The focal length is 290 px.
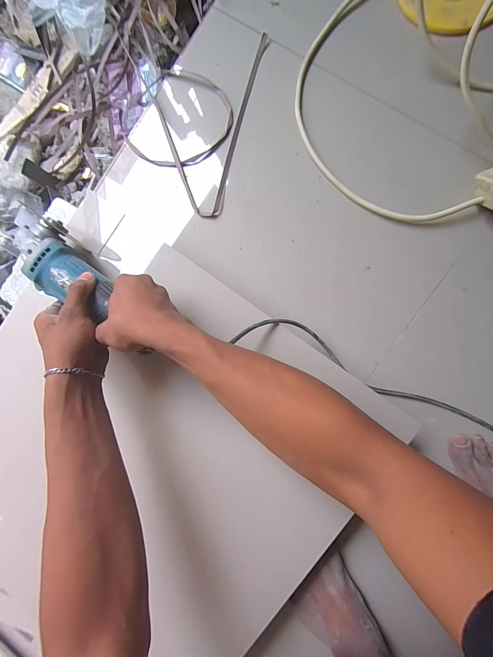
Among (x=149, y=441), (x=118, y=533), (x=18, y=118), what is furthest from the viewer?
(x=18, y=118)

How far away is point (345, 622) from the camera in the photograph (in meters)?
0.40

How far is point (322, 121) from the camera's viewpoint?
47.6cm

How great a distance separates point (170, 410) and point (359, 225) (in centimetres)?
42.7

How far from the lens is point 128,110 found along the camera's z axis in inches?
22.85

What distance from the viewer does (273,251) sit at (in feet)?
1.62

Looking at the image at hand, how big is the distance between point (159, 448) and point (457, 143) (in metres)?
0.65

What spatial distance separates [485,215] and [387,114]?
22.2 cm

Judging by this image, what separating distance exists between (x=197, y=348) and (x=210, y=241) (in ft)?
0.89

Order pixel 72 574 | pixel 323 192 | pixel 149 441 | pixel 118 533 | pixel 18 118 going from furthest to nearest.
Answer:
pixel 18 118 → pixel 323 192 → pixel 149 441 → pixel 118 533 → pixel 72 574

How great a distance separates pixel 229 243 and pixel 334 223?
0.584ft

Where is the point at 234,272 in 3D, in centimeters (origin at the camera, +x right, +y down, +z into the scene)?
(-2.2, -9.8, 49.7)

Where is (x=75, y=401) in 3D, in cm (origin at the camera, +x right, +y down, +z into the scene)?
(-19.0, 8.1, 31.8)

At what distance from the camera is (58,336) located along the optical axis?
0.33 m

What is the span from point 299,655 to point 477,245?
0.69m

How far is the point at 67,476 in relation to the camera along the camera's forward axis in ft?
0.95

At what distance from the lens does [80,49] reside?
1.832ft

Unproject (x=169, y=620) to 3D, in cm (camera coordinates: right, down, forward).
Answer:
(-10.4, 39.6, 38.7)

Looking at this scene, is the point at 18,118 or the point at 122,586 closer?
the point at 122,586

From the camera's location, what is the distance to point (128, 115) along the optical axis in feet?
1.89

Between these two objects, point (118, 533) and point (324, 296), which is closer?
point (118, 533)

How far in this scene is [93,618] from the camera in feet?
0.83

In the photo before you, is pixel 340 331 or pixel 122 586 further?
pixel 340 331
